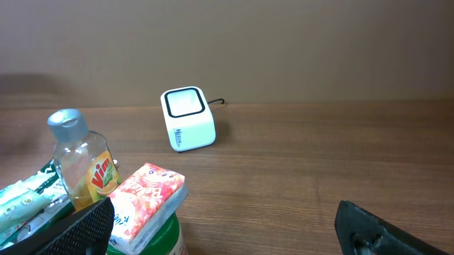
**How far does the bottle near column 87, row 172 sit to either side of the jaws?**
0.146 m left.

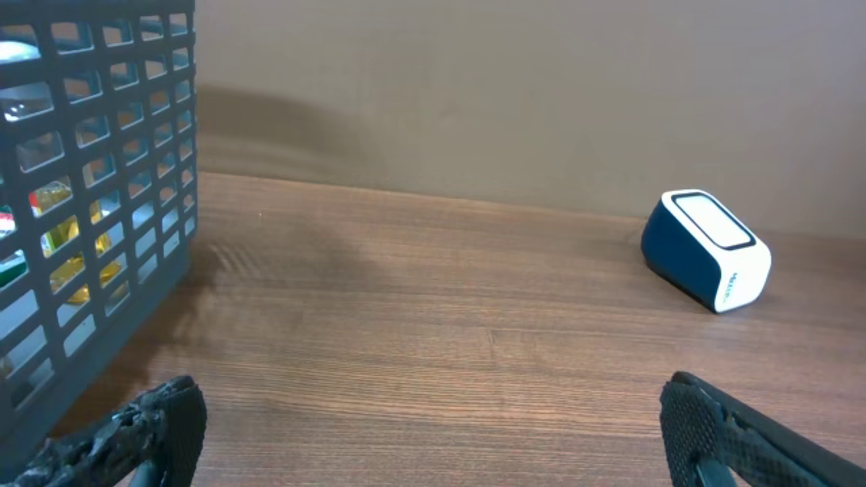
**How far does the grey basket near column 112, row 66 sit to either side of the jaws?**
0.178 m left.

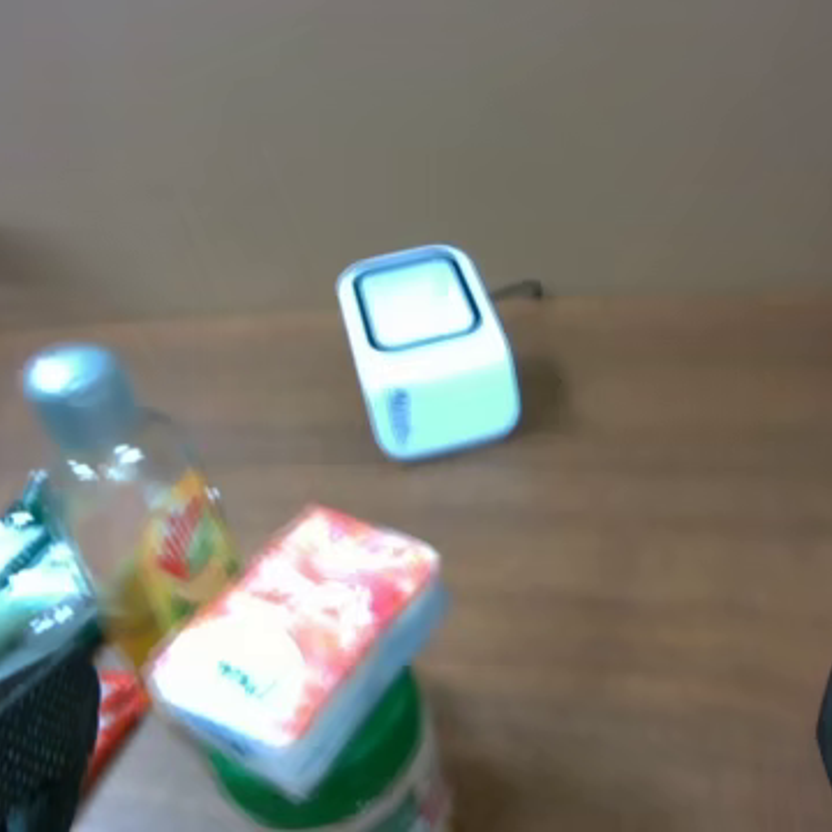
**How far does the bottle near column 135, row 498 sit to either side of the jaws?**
0.114 m left.

